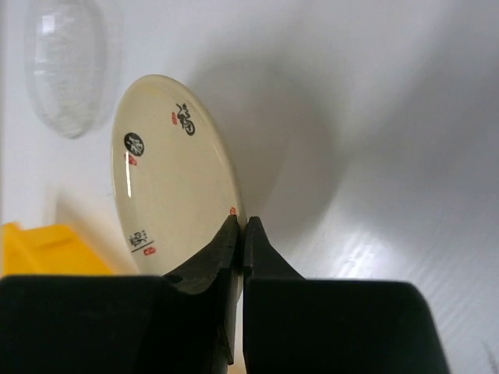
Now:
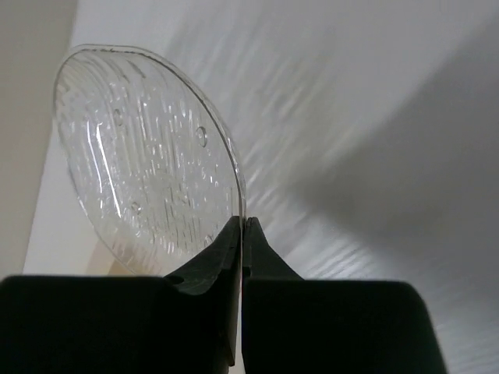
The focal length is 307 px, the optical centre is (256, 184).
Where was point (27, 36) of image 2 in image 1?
out of view
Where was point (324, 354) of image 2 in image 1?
on the gripper
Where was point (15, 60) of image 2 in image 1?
out of view
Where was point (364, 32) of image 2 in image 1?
out of view
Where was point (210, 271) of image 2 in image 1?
on the gripper
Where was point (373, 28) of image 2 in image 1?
out of view
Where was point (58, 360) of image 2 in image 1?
on the gripper
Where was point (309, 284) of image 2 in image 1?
on the gripper
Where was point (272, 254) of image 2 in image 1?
on the gripper
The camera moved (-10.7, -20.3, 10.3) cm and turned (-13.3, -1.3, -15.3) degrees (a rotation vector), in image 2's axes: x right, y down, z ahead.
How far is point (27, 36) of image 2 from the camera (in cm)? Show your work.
Same point in image 1: out of view, so can't triangulate
Depth by eye ≈ 27.1 cm
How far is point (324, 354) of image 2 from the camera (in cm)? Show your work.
Same point in image 1: it moves with the camera, so can't triangulate
Depth by eye ≈ 2.9 cm
